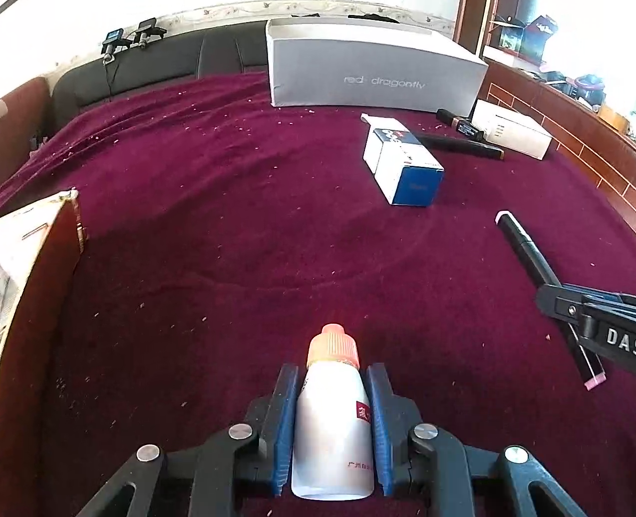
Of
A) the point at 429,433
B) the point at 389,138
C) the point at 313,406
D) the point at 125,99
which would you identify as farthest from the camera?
the point at 125,99

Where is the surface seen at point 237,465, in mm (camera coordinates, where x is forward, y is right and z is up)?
(63, -21, -52)

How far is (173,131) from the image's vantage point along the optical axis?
315 millimetres

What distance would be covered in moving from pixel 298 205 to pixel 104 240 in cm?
14.6

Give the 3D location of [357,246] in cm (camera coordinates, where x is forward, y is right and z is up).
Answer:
(18.4, 2.4, 0.8)

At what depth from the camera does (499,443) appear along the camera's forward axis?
0.332 ft

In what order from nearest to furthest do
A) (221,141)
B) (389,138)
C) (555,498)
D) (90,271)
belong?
(555,498), (90,271), (389,138), (221,141)

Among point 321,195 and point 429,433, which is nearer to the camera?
point 429,433

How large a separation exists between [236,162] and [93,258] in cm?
14.3

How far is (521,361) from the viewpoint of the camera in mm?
130

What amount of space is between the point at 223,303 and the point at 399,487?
0.395 feet

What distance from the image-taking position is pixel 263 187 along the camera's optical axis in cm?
22.6

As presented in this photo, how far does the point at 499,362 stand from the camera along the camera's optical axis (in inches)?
5.13

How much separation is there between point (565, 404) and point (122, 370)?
23.2 cm

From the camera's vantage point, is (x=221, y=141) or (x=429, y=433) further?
(x=221, y=141)

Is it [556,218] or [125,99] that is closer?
[556,218]

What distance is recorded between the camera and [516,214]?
0.226 m

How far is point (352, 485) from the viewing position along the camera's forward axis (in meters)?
0.070

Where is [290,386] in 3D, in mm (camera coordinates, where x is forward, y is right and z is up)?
(99, -10, -44)

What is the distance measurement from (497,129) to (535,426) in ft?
1.183

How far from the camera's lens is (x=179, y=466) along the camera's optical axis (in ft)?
0.207

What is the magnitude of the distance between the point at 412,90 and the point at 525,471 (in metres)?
0.417

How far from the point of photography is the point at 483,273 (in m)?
0.173
